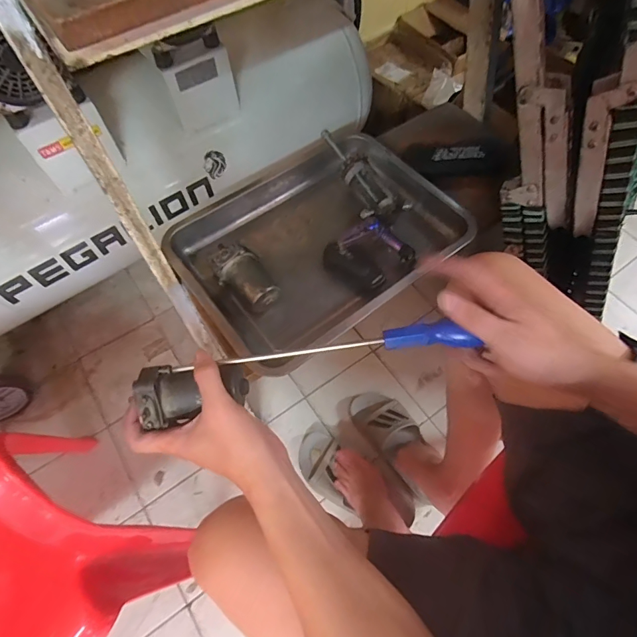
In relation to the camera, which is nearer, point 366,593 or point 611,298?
point 366,593

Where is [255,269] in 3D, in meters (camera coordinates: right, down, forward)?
(-0.089, -0.068, 0.572)

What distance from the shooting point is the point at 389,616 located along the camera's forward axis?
301 millimetres

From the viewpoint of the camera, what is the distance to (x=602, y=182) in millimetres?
468

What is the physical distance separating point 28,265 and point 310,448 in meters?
0.631

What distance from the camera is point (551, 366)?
31.9 centimetres

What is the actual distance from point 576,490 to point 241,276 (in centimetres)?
45.2

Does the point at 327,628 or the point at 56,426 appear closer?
the point at 327,628

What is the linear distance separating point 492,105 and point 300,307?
26.14 inches

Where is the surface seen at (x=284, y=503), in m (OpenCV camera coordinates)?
(-0.028, 0.149, 0.330)

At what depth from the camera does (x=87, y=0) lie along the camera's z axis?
0.262 metres

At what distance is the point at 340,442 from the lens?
2.912 ft

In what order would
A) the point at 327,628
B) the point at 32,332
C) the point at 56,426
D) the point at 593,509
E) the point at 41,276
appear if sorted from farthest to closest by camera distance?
the point at 32,332 > the point at 56,426 > the point at 41,276 > the point at 593,509 > the point at 327,628

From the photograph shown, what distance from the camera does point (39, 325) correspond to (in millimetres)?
1000

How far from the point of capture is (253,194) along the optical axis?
0.673m

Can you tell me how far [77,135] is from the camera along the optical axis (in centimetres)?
43.1

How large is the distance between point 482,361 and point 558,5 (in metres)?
1.676

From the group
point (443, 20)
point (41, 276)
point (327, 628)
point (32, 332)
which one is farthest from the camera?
point (443, 20)

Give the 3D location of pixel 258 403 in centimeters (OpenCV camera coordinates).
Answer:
(-13.4, 19.0, 91.2)

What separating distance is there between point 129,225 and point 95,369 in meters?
0.582

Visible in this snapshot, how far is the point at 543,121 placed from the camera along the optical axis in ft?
1.495

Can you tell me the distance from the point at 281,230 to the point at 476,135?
431 millimetres

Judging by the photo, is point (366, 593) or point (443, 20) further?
point (443, 20)
